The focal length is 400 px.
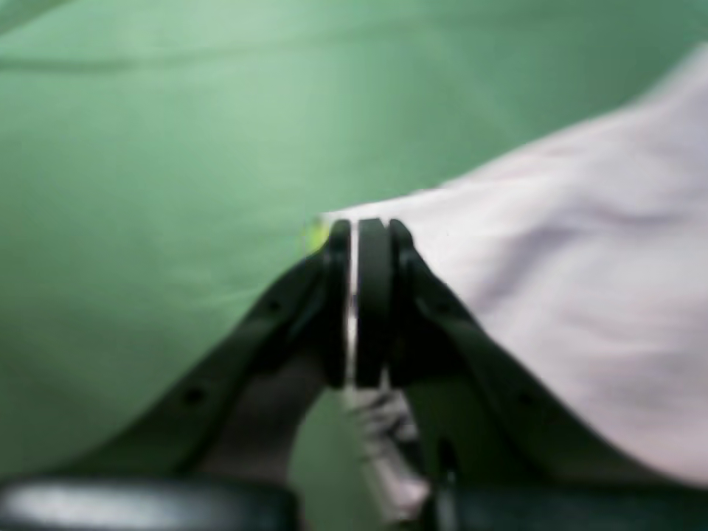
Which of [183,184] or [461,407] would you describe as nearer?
[461,407]

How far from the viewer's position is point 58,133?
346 millimetres

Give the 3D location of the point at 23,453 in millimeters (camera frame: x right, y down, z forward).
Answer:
(-194, 111, 234)

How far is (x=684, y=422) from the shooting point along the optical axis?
0.529ft

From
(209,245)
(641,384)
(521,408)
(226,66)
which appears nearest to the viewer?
(521,408)

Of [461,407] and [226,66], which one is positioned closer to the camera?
[461,407]

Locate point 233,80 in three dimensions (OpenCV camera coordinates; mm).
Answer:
(-94, -144, 314)

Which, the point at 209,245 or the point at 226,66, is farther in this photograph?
the point at 226,66

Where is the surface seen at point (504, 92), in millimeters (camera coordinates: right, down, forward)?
(95, -109, 252)

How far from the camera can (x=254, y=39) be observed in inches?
12.87

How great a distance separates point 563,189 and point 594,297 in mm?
59

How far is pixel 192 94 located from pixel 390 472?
306mm

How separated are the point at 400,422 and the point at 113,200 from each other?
25.7 centimetres

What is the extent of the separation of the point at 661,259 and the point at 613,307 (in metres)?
0.03

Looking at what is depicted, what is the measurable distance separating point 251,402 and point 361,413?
14.2cm

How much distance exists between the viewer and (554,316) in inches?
7.44

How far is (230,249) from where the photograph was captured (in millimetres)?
256

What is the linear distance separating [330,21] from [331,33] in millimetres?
14

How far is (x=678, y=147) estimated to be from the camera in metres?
0.20

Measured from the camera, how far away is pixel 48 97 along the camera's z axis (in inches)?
14.67

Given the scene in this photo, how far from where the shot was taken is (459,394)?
73 millimetres

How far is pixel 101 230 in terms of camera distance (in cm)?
28.8

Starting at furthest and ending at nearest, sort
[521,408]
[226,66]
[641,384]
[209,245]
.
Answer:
[226,66]
[209,245]
[641,384]
[521,408]
